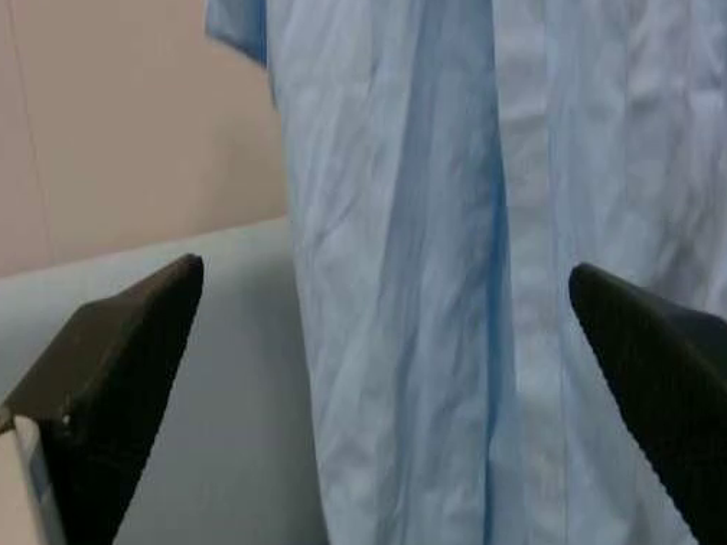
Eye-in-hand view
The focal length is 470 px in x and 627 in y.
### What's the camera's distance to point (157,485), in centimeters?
Approx. 58 centimeters

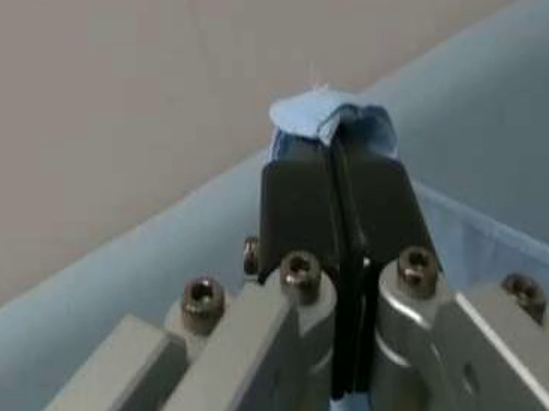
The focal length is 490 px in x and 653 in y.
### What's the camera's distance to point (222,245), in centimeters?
Approx. 56 centimeters

